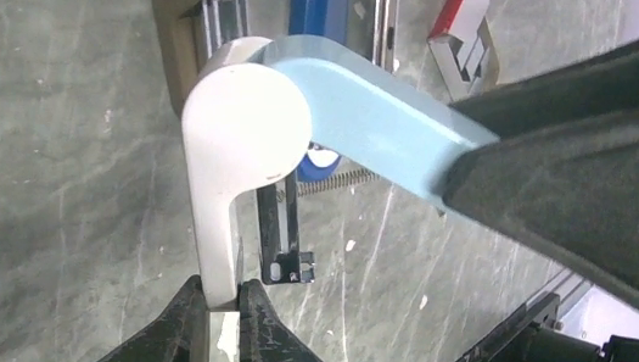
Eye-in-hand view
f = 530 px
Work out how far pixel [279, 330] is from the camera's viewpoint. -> Around 100mm
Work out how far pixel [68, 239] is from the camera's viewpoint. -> Around 151mm
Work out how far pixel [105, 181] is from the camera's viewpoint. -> Around 158mm
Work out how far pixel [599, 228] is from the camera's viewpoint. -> Around 110mm
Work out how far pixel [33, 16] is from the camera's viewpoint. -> Around 135mm
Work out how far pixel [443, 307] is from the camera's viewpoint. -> Around 382mm
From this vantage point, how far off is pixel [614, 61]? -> Around 129mm
